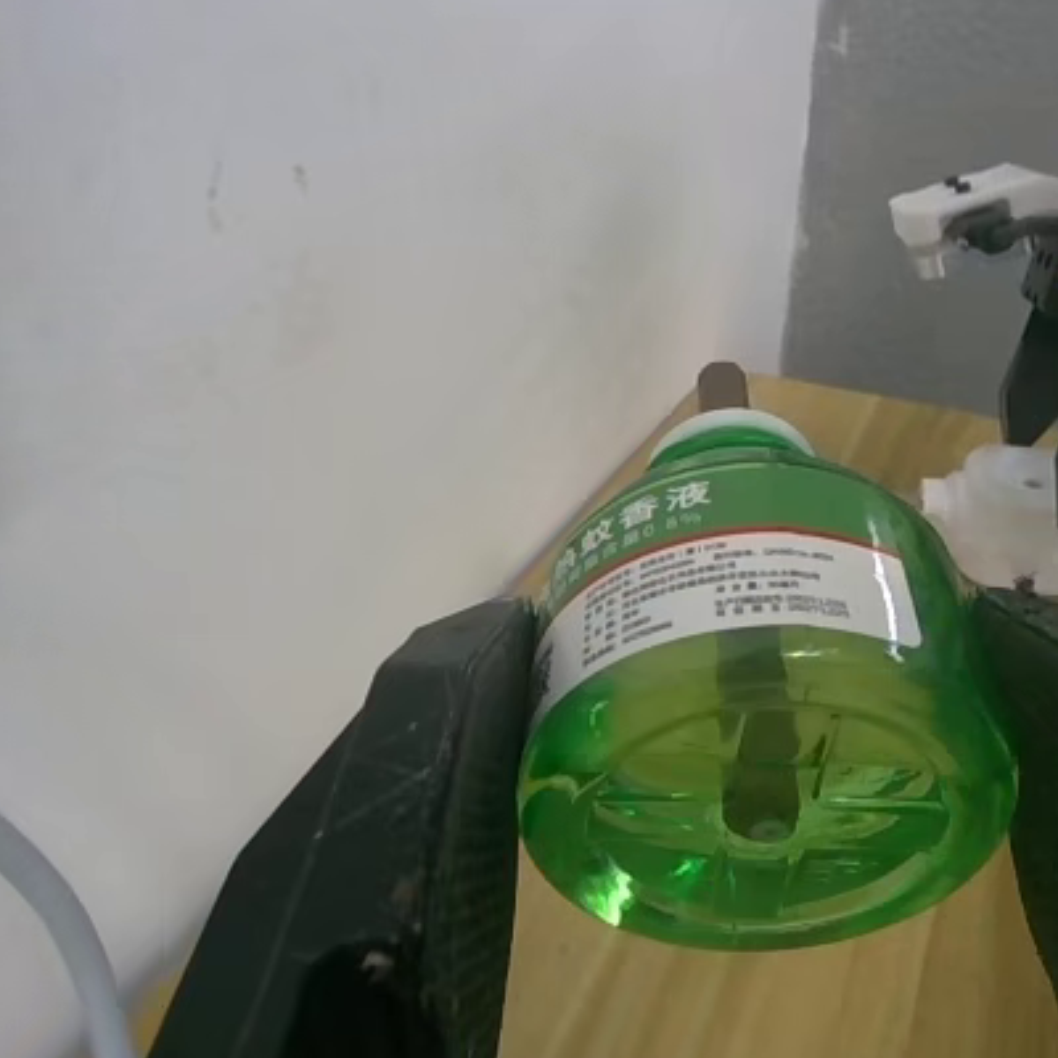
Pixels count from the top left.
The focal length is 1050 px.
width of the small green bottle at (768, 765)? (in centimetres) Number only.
3.8
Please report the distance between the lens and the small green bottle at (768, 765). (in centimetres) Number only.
8.5
